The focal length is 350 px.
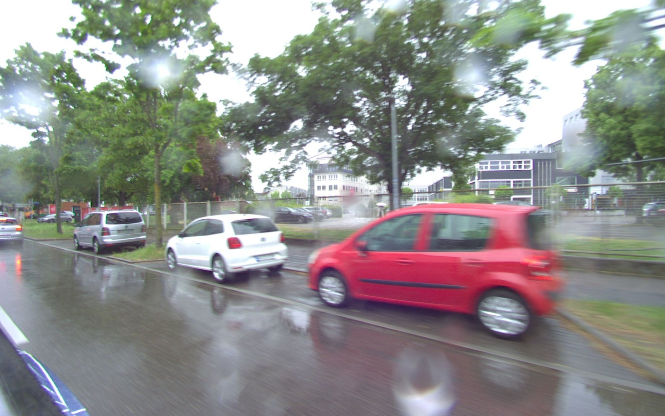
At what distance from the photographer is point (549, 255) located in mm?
3974

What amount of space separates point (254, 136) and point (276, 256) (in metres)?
4.93

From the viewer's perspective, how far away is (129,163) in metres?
23.5

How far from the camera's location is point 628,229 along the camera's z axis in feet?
24.1

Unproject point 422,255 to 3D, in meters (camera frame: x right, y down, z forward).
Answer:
(1.19, 0.60, 4.65)

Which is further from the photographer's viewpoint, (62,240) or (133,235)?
(62,240)

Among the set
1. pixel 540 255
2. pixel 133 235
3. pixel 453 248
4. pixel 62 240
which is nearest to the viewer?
pixel 540 255

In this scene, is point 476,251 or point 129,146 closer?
point 476,251

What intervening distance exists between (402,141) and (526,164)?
67214 millimetres

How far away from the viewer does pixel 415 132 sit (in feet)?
41.9

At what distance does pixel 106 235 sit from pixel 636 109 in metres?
31.3

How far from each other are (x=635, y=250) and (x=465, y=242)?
5.40m

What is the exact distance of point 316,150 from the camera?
15666mm

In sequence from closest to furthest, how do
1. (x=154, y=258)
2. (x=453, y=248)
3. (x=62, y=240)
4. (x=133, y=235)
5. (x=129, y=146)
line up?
(x=453, y=248), (x=154, y=258), (x=133, y=235), (x=62, y=240), (x=129, y=146)

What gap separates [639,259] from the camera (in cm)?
712

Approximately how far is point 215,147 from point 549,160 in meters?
69.2

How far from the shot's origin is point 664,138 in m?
19.1

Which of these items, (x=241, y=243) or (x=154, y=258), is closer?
(x=241, y=243)

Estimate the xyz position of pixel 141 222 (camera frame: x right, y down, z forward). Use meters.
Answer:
(-7.66, 0.56, 13.88)

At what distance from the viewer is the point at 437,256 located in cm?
451

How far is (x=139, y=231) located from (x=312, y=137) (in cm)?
777

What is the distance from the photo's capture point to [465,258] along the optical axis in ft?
14.2

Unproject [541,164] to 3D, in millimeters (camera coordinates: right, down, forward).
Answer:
(40985, -8331, 69233)
